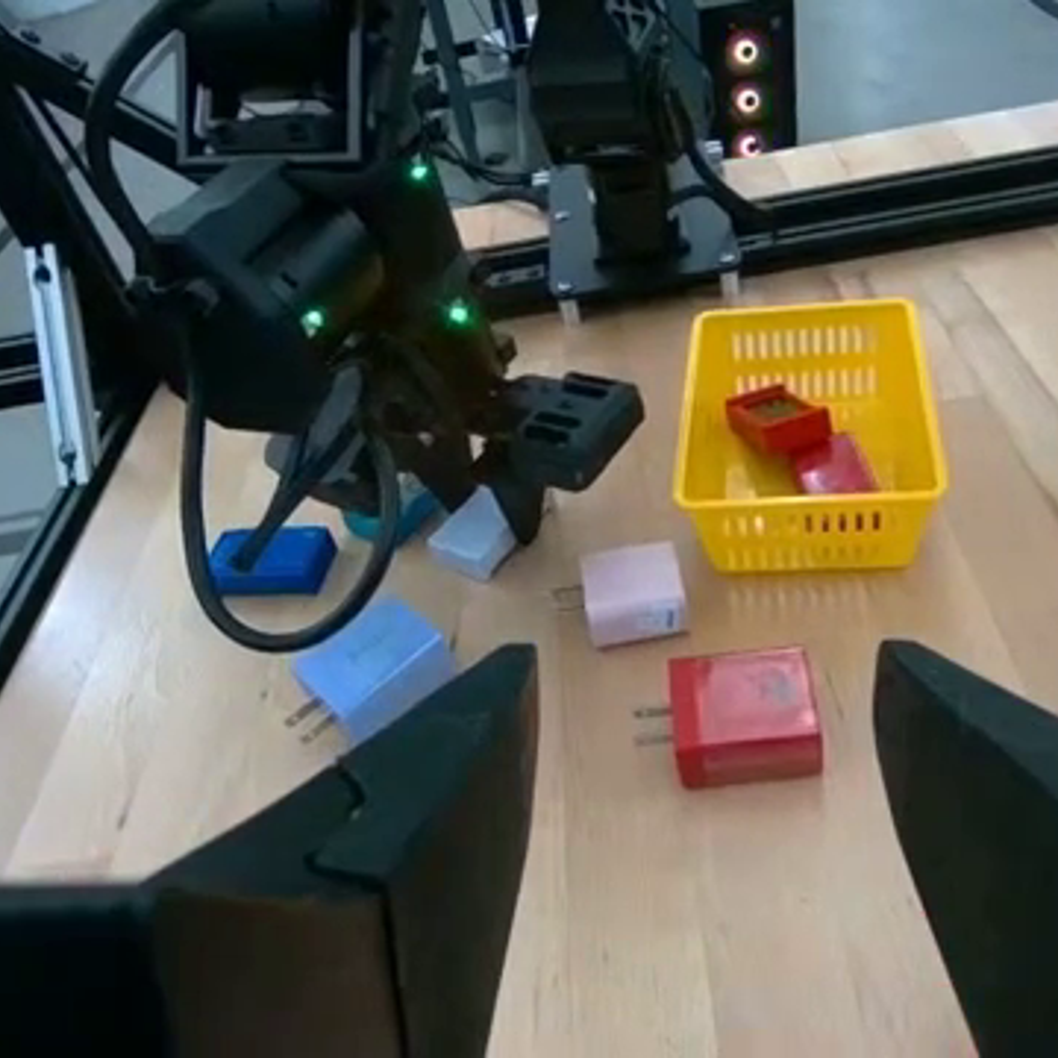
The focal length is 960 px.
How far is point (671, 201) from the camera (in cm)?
61.4
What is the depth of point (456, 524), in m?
0.478
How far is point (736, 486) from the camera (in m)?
0.481
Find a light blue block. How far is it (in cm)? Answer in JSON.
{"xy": [380, 665], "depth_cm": 40.3}
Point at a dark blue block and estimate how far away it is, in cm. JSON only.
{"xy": [289, 571], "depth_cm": 47.3}
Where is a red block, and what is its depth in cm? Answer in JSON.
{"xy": [745, 721], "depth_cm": 35.5}
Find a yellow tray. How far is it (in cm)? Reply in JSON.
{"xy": [839, 351], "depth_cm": 50.1}
